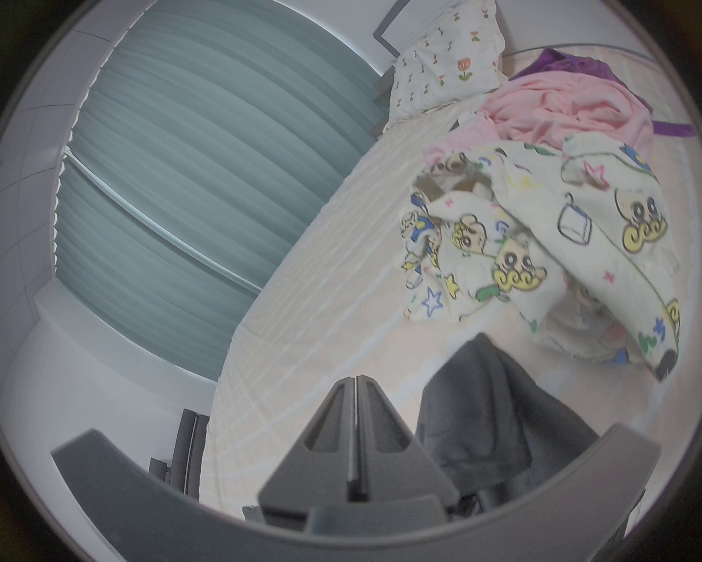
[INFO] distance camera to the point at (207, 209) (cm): 106.1
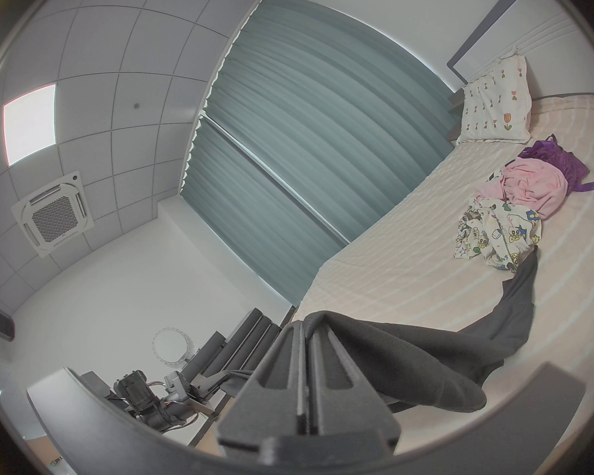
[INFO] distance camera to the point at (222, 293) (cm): 261.8
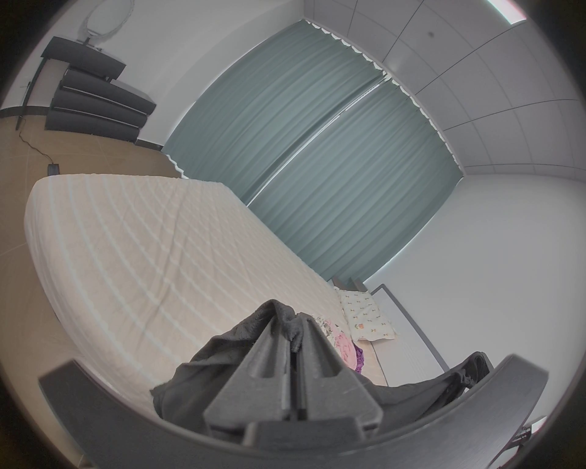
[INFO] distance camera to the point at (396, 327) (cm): 112.0
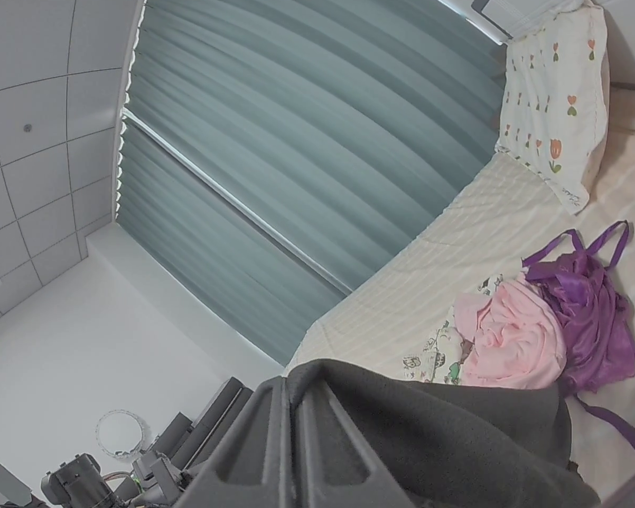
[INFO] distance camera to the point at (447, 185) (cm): 147.6
